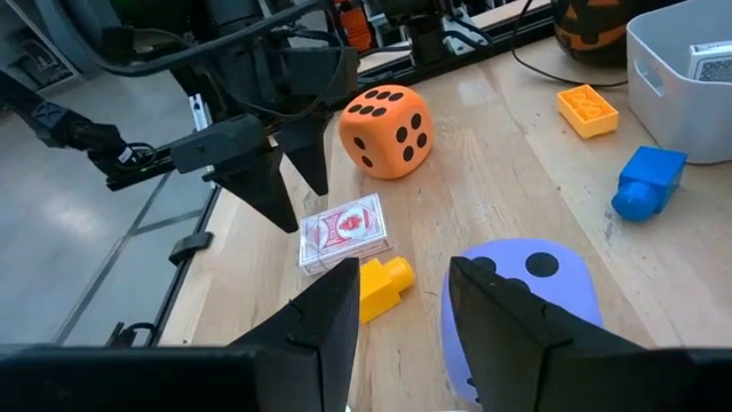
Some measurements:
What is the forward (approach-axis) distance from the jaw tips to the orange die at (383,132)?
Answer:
29.1 centimetres more.
